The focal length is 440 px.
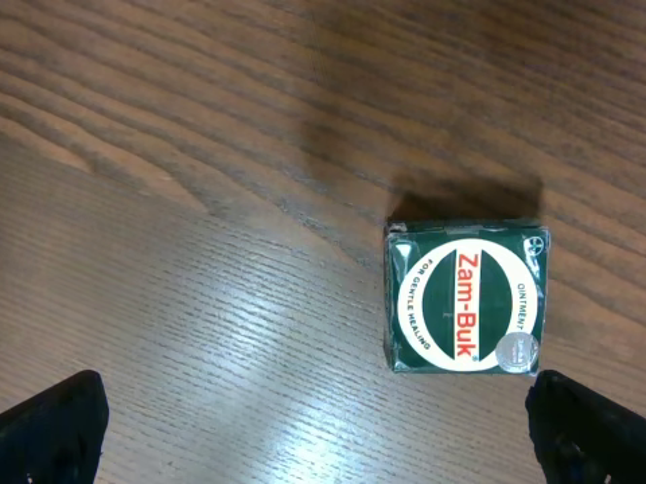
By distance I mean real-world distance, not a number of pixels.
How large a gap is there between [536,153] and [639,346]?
0.101 m

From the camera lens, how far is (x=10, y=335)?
227 millimetres

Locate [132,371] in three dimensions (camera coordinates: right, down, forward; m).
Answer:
(-0.099, 0.068, 0.225)

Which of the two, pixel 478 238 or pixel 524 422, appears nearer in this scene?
pixel 478 238

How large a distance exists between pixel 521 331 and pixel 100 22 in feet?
0.739

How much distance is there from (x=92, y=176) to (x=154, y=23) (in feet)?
0.250

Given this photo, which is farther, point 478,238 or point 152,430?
point 152,430

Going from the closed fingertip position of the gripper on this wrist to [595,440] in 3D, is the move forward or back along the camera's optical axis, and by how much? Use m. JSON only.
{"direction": "back", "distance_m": 0.024}

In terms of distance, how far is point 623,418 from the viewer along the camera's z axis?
0.235 ft

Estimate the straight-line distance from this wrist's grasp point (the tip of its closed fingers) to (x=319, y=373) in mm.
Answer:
125

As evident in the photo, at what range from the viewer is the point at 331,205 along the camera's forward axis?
0.199m

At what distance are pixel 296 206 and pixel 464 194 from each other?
75 mm

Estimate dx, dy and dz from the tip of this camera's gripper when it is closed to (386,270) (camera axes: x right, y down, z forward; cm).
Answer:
(3.0, -2.2, 8.8)

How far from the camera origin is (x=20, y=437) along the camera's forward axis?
0.072m

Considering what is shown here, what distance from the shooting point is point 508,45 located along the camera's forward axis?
0.592 ft

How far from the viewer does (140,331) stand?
0.721 ft

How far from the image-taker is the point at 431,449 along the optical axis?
0.219 meters

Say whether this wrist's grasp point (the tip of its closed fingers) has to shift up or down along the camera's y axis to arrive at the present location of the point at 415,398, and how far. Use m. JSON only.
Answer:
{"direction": "down", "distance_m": 0.043}

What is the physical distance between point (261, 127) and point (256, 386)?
0.128m

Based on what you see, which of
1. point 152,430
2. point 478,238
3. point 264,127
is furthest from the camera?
point 152,430

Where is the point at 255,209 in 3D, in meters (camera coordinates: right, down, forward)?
(-0.032, -0.015, 0.203)

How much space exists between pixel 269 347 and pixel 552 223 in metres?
0.142

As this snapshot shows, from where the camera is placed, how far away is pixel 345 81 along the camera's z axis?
0.618 ft

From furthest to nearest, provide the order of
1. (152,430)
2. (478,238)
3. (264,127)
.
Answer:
(152,430) → (264,127) → (478,238)

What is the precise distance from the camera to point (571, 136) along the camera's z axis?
18.5 centimetres

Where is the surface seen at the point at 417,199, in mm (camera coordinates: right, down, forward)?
(42, -19, 195)
